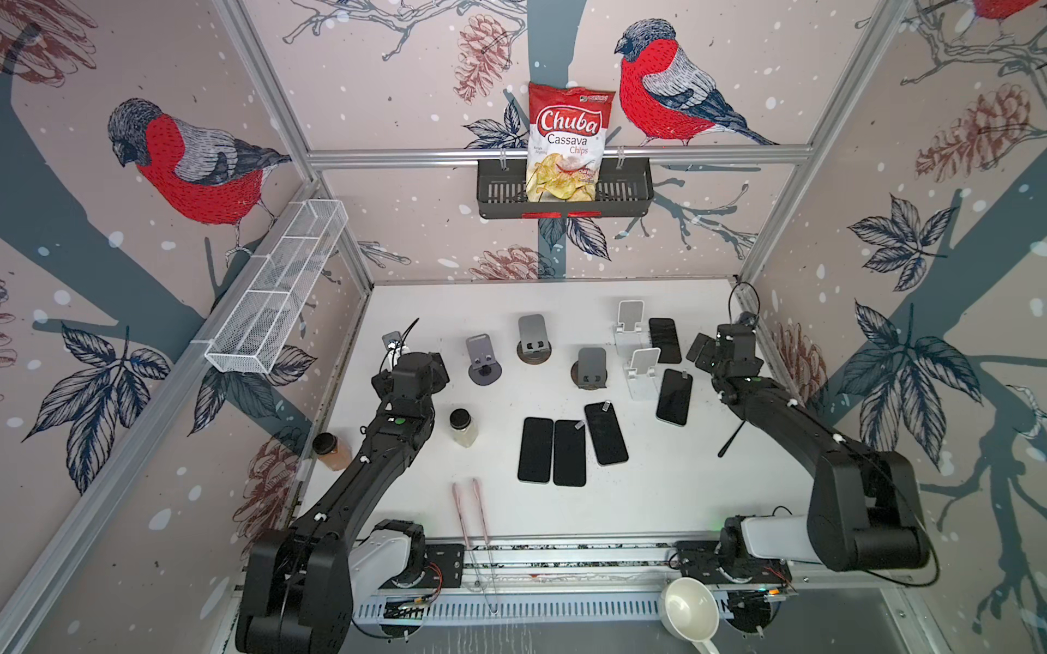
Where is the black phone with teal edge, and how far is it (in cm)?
(673, 406), 111.8 cm
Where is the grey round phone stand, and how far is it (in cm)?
(486, 369), 102.0 cm
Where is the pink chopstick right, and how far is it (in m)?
(481, 513), 0.792 m
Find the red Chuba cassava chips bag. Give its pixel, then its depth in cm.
(563, 162), 87.4 cm
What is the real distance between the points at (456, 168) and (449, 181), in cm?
3.7
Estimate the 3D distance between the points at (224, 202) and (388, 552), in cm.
68.2
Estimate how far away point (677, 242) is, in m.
1.186
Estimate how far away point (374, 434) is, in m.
0.591
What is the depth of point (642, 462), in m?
0.873
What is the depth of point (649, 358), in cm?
94.4
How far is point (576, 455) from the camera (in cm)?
88.3
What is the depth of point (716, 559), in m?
0.744
